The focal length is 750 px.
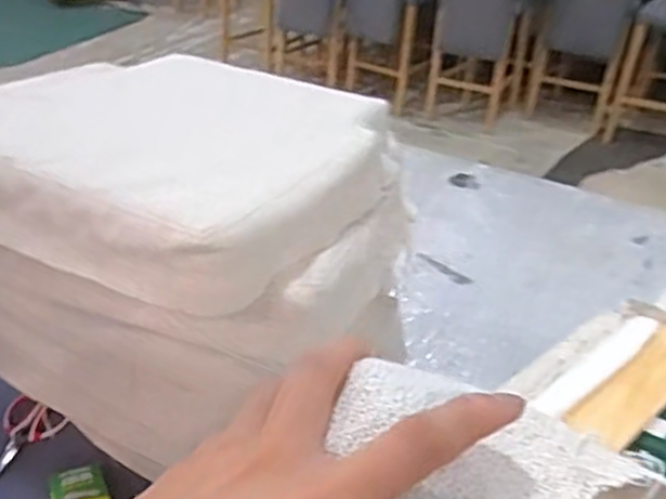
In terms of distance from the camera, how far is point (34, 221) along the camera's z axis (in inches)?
30.28

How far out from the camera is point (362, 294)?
2.939 feet

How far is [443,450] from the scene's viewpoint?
0.263m

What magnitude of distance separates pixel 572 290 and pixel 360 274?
1.114m

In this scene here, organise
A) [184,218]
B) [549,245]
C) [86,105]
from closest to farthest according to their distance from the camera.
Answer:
[184,218]
[86,105]
[549,245]

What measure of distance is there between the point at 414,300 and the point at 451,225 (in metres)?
0.493

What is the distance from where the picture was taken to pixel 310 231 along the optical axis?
801mm

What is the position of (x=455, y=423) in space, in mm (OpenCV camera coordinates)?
(42, 61, 267)

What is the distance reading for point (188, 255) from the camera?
68.9 centimetres

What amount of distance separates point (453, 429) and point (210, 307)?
48.7 cm

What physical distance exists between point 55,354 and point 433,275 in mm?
1042

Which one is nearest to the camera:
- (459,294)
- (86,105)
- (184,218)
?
(184,218)

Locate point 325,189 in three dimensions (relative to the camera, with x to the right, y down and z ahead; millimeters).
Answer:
(-11, -63, 826)

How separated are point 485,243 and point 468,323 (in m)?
0.411

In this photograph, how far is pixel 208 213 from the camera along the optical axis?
2.274 ft

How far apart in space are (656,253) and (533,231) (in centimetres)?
30.2

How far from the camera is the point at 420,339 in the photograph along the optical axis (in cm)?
159.1

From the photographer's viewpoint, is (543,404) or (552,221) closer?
(543,404)

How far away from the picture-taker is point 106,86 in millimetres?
1002

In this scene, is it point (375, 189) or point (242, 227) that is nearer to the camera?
point (242, 227)

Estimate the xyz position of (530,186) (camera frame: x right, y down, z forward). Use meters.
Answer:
(0.591, -0.186, 2.434)

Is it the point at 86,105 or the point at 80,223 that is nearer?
the point at 80,223

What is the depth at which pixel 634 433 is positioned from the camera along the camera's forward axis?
77.1cm
